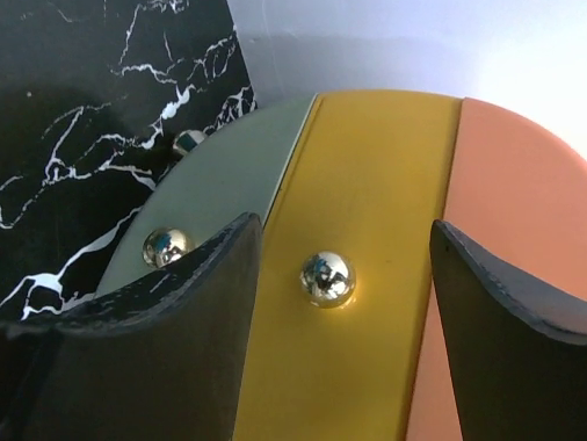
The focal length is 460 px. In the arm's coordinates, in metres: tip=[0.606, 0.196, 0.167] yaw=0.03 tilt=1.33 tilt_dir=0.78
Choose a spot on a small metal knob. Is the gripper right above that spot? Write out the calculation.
Small metal knob: pixel (328, 275)
Where the gripper would land: (21, 201)
Offset right in the image ~ 0.018 m
Offset up in the image ~ -0.025 m
Image right, in the arm's axes = (cos(yaw), sin(yaw)) = (cos(0.03), sin(0.03)) = (1.000, 0.030)
Image up, in the arm's axes = (-sin(yaw), cos(yaw)) = (-0.030, 1.000)
Move = offset right * image right + offset up * image up = 0.018 * (1.000, 0.030) + (-0.025) * (-0.030, 1.000) = (0.019, -0.024) m
Goal = tip + move = (0.606, 0.196) + (0.019, -0.024) = (0.625, 0.172) m
Distance to move = sqrt(0.019**2 + (-0.024)**2) = 0.031 m
Lined up (within 0.02 m)? 0.031 >= 0.02, so no
